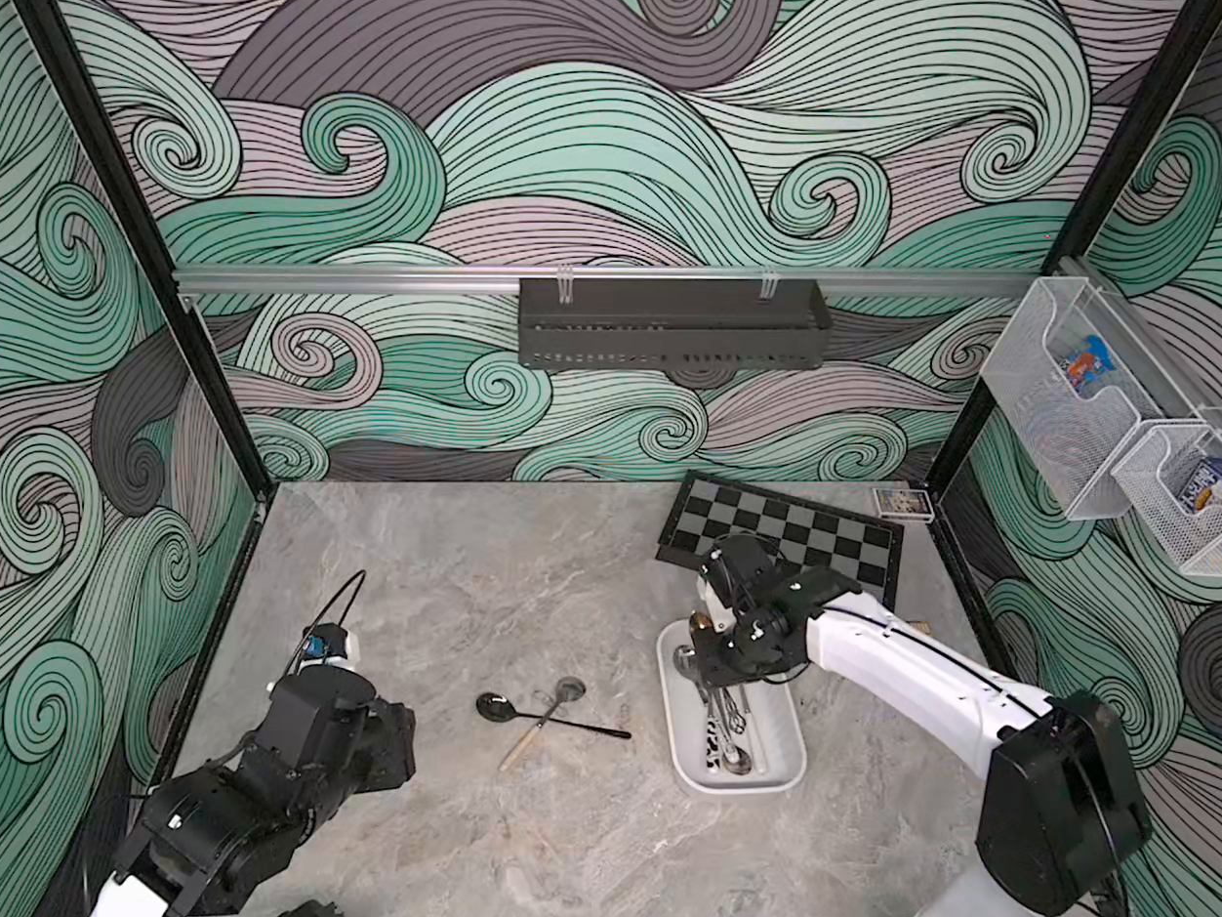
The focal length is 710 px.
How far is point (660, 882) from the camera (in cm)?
82.3
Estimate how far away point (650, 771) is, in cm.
91.0
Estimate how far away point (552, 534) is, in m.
1.178
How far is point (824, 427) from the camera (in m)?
1.196
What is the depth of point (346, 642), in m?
0.629
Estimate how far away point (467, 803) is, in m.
0.884
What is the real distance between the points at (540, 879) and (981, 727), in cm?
53.6
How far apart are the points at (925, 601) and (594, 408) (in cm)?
59.6
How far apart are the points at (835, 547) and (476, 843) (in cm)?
68.1
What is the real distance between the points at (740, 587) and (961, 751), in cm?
23.9
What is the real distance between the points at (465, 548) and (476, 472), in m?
0.166
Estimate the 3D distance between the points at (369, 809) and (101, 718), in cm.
33.9
